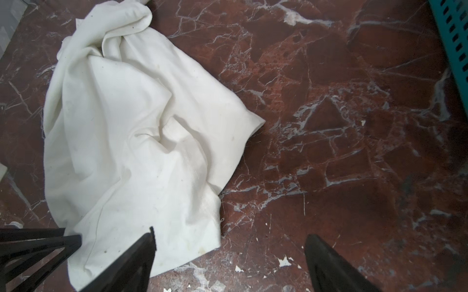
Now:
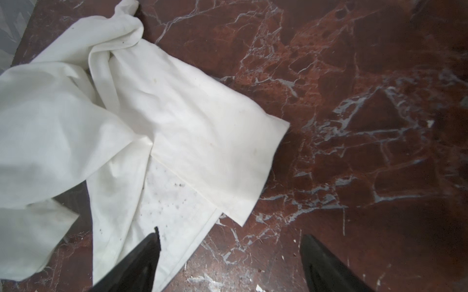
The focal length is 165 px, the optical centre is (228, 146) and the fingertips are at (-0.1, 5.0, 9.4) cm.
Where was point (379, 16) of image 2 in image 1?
[324, 41]
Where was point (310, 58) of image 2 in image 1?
[275, 72]
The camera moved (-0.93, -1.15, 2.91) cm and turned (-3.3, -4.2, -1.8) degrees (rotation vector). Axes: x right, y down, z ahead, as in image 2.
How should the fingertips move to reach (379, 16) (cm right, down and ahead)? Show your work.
Match in image 1: (324, 41)
Lens distortion: small
Without the rotation = (324, 41) rotated by (3.3, 4.2, 1.8) degrees = (349, 25)
Parallax in x = 349 − 379 = -30 px
Pixels from centre = 349 − 228 = 121 px
Depth = (focal length × move right − pixels from centre × move ahead) / parallax = (165 × (-0.93) − 121 × 2.91) / (-30) = (-153.45 − 352.11) / (-30) = -505.56 / (-30) = 16.9 cm
Right of the camera ≈ 15.6 cm
Down from the camera ≈ -12.6 cm
Offset = (right, down, depth) − fingertips = (15.6, -12.6, 16.9) − (-0.1, 5.0, 9.4) = (15.7, -17.6, 7.5) cm
Between the fingers? no
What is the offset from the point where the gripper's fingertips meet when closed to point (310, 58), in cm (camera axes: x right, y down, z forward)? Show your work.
Match in image 1: (275, 72)
Lens distortion: small, but non-square pixels can throw off triangulation
Estimated depth ≈ 18.1 cm
Right of the camera ≈ 9.1 cm
Down from the camera ≈ -9.2 cm
Offset = (right, down, depth) − fingertips = (9.1, -9.2, 18.1) − (-0.1, 5.0, 9.4) = (9.2, -14.2, 8.7) cm
Between the fingers? no
